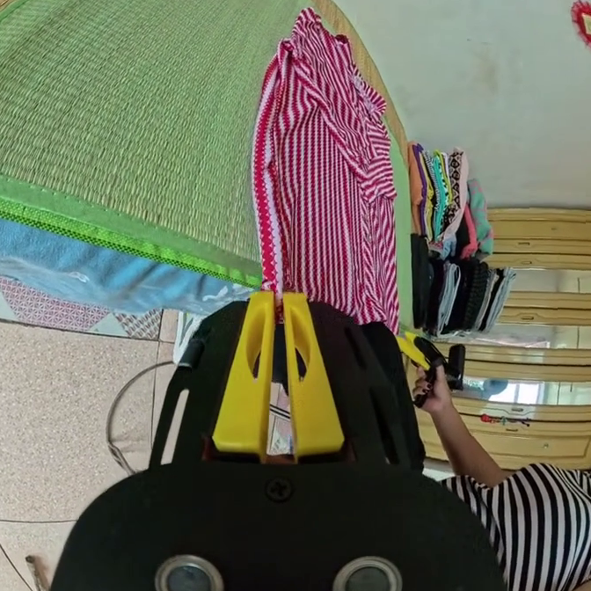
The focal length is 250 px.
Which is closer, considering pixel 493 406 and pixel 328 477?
pixel 328 477

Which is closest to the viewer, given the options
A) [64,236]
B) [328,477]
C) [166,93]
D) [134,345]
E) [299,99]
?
[328,477]

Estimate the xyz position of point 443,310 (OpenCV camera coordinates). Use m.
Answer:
(0.939, 0.085, 1.417)

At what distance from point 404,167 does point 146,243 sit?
4.083 feet

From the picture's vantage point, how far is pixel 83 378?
57.6 centimetres

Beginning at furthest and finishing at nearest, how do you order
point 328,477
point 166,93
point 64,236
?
point 166,93 → point 64,236 → point 328,477

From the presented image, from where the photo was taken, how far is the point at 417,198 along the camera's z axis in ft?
3.685

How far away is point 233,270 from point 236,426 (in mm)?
206

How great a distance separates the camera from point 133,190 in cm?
16.6

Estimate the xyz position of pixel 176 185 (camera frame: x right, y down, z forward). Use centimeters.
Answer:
(-10.8, -10.2, 19.9)

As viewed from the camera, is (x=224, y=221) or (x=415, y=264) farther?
(x=415, y=264)

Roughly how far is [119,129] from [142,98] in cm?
4.5

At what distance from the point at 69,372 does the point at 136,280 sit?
675 mm

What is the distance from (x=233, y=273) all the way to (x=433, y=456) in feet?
7.076

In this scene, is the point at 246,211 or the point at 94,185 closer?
the point at 94,185

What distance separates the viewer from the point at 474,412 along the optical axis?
151.7 centimetres

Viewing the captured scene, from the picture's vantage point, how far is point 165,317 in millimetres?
822

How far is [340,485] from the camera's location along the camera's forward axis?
0.155ft

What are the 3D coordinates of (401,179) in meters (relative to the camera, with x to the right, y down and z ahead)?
(0.475, -0.513, 0.987)

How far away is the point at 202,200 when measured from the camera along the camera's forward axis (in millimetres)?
223

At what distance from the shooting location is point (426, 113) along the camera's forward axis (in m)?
1.032

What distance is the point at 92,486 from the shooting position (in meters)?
0.530

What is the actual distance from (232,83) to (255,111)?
0.051m
